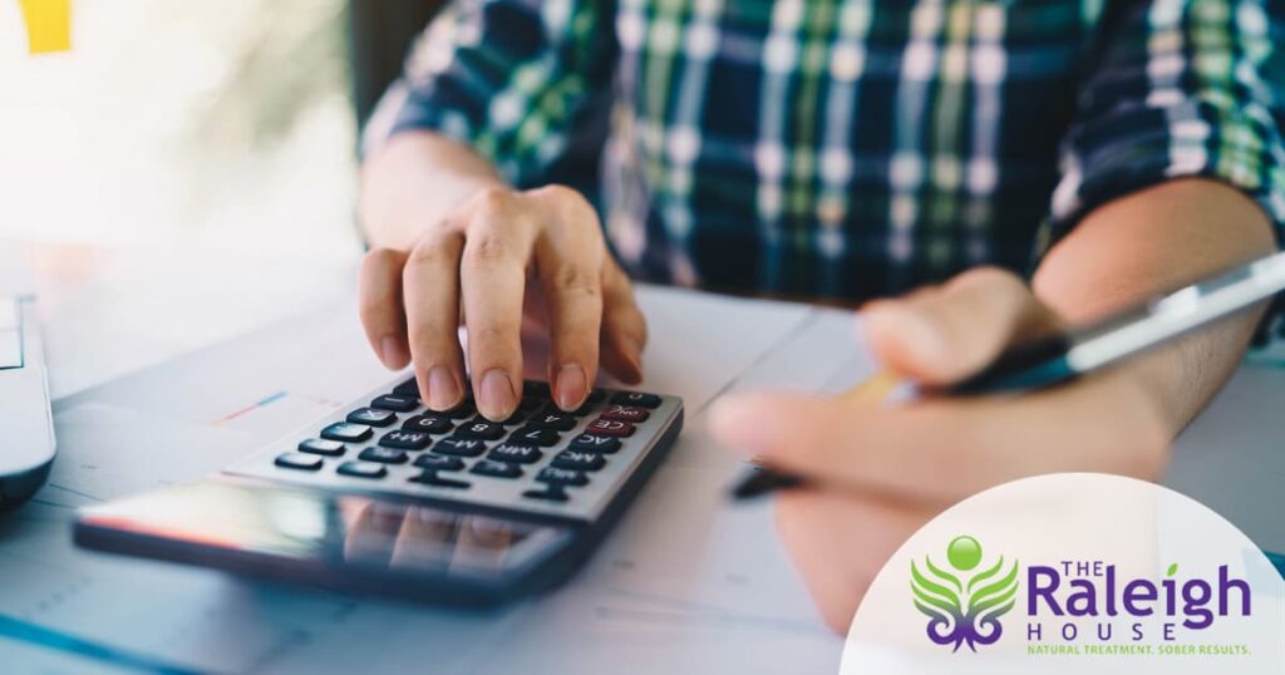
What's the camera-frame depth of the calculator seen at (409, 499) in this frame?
I'd say 35.1cm.

